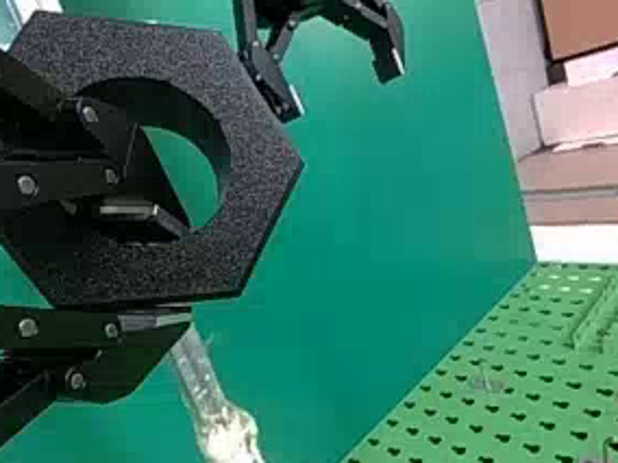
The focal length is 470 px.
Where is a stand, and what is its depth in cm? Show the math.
Position in the image: (233, 442)
Opposite edges: (197, 444), (253, 417)
Size in the image = √((253 - 197)² + (444 - 417)²) = 62 px
True size ≈ 4.3 cm
Distance from the camera = focal length × true size / size in the image = 470 × 4.3 / 62 = 32.6 cm
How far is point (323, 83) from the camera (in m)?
0.770
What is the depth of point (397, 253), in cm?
88.3
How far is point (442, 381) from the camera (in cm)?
90.0
